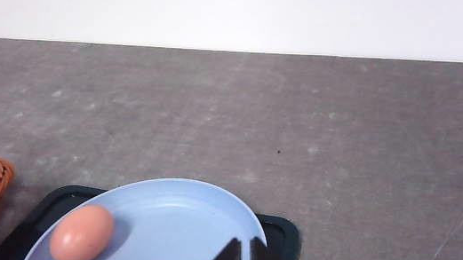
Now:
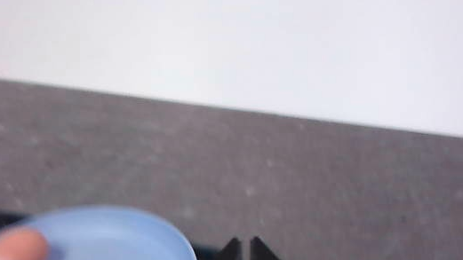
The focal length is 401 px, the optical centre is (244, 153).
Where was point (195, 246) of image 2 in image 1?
[259, 213]
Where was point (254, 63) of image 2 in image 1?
[309, 1]
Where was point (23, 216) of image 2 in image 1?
[90, 188]
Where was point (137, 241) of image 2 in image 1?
[201, 211]
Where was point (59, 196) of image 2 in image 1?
[122, 164]
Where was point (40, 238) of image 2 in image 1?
[104, 213]
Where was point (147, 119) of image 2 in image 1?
[199, 74]
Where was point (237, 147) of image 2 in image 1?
[295, 99]
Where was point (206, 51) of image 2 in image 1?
out of view
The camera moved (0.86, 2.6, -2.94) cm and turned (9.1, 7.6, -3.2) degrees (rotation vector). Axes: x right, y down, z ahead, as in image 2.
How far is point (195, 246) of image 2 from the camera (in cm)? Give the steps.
Match in image 1: (259, 213)
Lens distortion: small
With the camera's turn undone = (259, 213) rotated by (-9.1, -7.6, 3.2) degrees = (200, 280)
Shift in y = 280 - 246 = 34 px
Pixels from centre = 280 - 153 = 127 px
Depth = (focal length * move down - pixels from centre * move ahead) / shift = (401 * 2.6 - 127 * (-2.94)) / 34 = (1042.6 - (-373.38)) / 34 = 1415.98 / 34 = 41.6 cm
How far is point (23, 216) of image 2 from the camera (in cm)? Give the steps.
Match in image 1: (90, 188)
Lens distortion: small
With the camera's turn undone = (90, 188) rotated by (-9.1, -7.6, 3.2) degrees = (16, 247)
Shift in y = 247 - 216 = 31 px
Pixels from centre = 247 - 153 = 94 px
Depth = (focal length * move down - pixels from centre * move ahead) / shift = (401 * 2.6 - 94 * (-2.94)) / 31 = (1042.6 - (-276.36)) / 31 = 1318.96 / 31 = 42.5 cm
